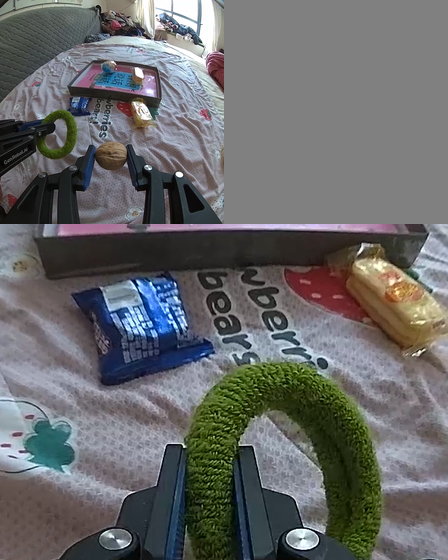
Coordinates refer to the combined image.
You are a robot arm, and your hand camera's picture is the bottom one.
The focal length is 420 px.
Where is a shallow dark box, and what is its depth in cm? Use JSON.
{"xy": [231, 251], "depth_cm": 29.3}
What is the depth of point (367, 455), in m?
0.127
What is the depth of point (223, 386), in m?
0.127
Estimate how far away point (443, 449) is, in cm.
21.3
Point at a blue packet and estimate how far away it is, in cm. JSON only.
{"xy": [140, 325], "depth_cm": 24.0}
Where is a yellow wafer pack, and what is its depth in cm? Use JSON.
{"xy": [398, 300], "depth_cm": 25.6}
